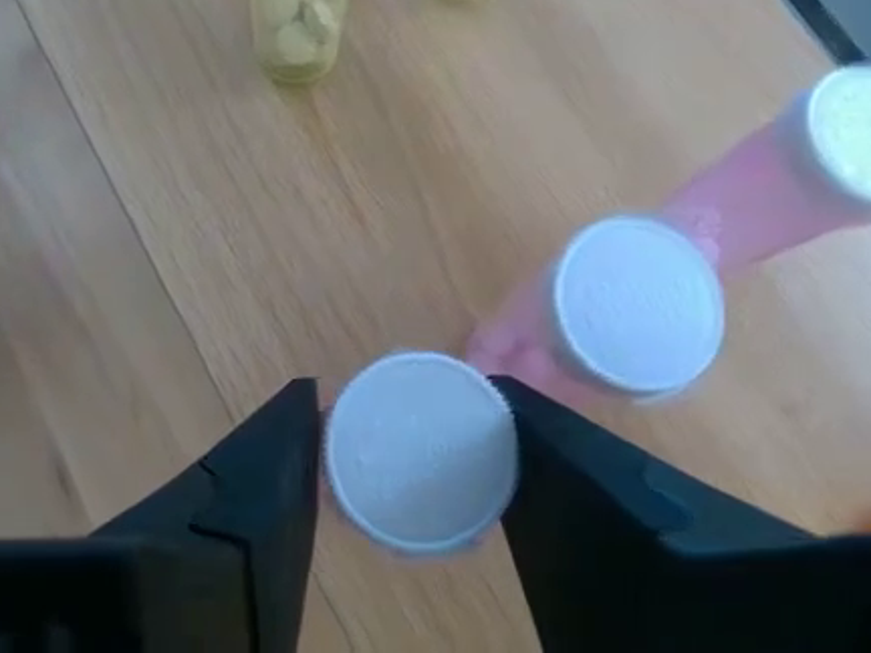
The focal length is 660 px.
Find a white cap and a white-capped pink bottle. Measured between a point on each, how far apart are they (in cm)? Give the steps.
White cap: at (420, 444), depth ~ 8.9 cm
White-capped pink bottle: at (603, 331), depth ~ 9.2 cm
Offset across the image ~ 3.0 cm
Depth offset = 9.2 - 8.9 = 0.3 cm
Distance = sqrt(offset across the image**2 + depth offset**2) = sqrt(3.0**2 + 0.3**2) = 3.0 cm
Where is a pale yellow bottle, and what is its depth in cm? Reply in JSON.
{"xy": [289, 59], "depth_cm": 16.2}
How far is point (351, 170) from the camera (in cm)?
16.2
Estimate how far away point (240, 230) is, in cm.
15.5
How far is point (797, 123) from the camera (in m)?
0.11
